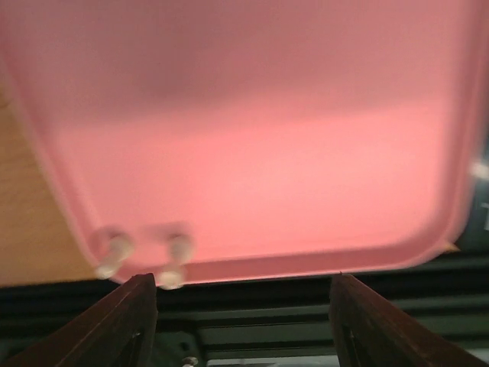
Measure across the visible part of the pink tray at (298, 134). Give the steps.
True size: about 22.9 cm
Edge pixels: (31, 141), (477, 141)
Apparent size = 477 - 31 = 446 px
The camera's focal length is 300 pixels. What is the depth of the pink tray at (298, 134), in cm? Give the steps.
Depth = focal length * true size / apparent size = 300 * 22.9 / 446 = 15.4 cm
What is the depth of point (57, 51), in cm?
14.7
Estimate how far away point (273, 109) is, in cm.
15.3
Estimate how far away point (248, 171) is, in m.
0.169
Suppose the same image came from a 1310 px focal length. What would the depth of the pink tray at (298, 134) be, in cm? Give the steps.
Depth = focal length * true size / apparent size = 1310 * 22.9 / 446 = 67.3 cm
